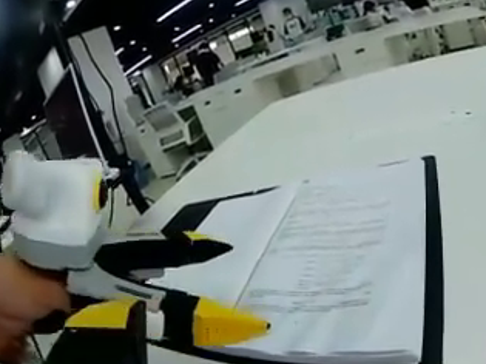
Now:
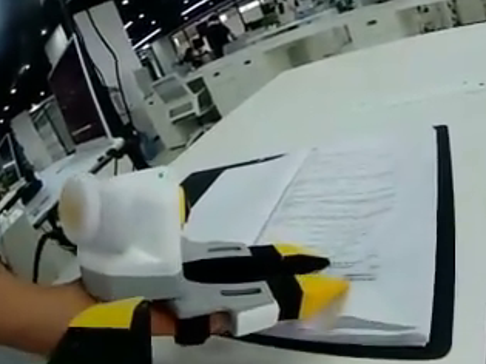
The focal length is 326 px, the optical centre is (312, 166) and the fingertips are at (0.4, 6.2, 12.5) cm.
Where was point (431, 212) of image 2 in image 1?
[419, 239]
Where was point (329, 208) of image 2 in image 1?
[322, 239]
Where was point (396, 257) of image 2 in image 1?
[388, 283]
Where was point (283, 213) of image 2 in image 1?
[278, 244]
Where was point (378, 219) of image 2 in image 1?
[370, 248]
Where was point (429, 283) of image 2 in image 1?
[420, 306]
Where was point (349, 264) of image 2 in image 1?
[343, 291]
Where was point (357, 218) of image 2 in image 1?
[349, 247]
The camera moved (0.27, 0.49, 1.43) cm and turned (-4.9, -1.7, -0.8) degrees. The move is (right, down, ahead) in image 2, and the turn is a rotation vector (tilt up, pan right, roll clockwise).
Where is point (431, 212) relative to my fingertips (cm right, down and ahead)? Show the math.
Match in image 1: (419, 239)
Lens distortion: small
Corrected for the turn = (419, 239) rotated by (4.9, 1.7, 0.8) degrees = (427, 212)
Parallax in x = 427 − 431 = -4 px, too small to triangulate
Depth ≈ 28.0 cm
Right of the camera ≈ 10.8 cm
Down from the camera ≈ 4.1 cm
From the fingertips = (right, down, depth) − fingertips = (10.8, 4.1, 28.0) − (0.4, 6.2, 12.5) = (10.4, -2.1, 15.5) cm
Would the fingertips close on that exact spot? no
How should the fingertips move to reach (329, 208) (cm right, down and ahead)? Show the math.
Match in image 1: (322, 239)
Lens distortion: small
Corrected for the turn = (322, 239) rotated by (4.9, 1.7, 0.8) degrees = (331, 210)
Parallax in x = 331 − 329 = 2 px, too small to triangulate
Depth ≈ 34.2 cm
Right of the camera = (x − centre x) × depth ÷ focal length = (329 − 312) × 34.2 ÷ 326 = 1.8 cm
Down from the camera = (y − centre y) × depth ÷ focal length = (208 − 166) × 34.2 ÷ 326 = 4.4 cm
From the fingertips = (right, down, depth) − fingertips = (1.8, 4.4, 34.2) − (0.4, 6.2, 12.5) = (1.4, -1.8, 21.7) cm
Would the fingertips close on that exact spot? no
